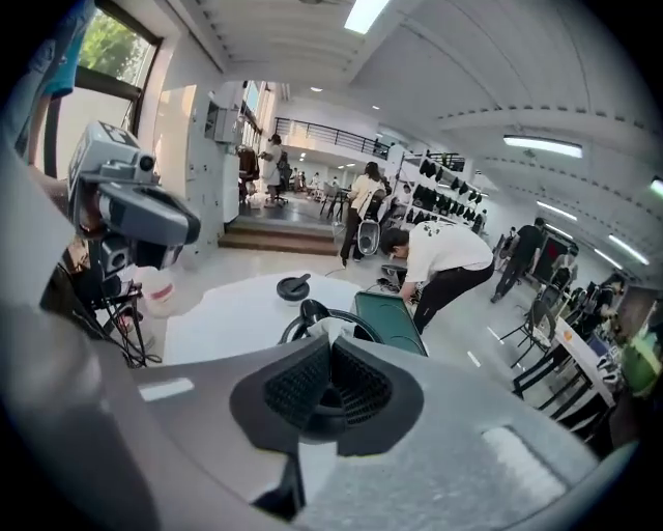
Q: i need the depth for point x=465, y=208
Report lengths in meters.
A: 2.51 m
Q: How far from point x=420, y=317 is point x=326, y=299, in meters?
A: 1.04 m
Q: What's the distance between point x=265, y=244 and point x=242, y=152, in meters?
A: 2.40 m
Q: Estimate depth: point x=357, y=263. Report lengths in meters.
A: 2.33 m
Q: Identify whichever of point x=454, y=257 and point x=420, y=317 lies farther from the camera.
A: point x=420, y=317
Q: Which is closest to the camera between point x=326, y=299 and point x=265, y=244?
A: point x=326, y=299
